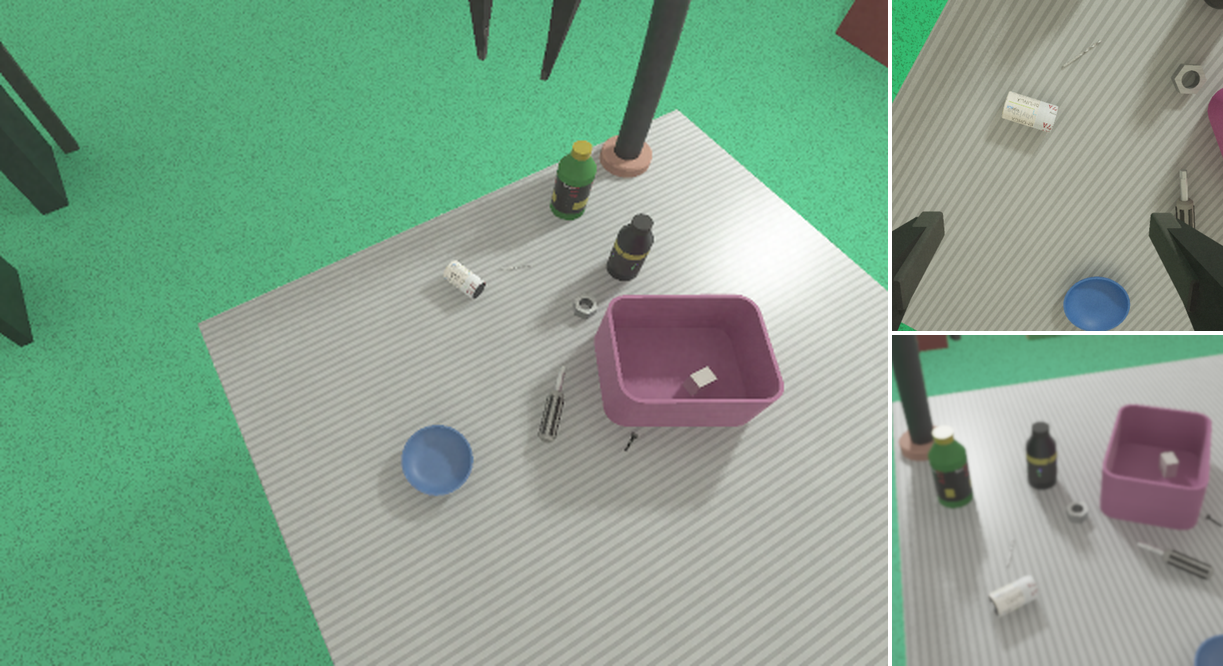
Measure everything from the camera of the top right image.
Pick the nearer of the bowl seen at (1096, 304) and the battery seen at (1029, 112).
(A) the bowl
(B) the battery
B
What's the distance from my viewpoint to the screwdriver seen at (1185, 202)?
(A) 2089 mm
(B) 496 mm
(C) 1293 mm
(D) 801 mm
B
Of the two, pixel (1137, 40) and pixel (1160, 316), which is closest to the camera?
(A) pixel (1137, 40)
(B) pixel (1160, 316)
A
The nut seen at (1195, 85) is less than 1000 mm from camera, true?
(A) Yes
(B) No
A
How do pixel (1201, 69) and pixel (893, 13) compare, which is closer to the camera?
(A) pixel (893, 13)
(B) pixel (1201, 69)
B
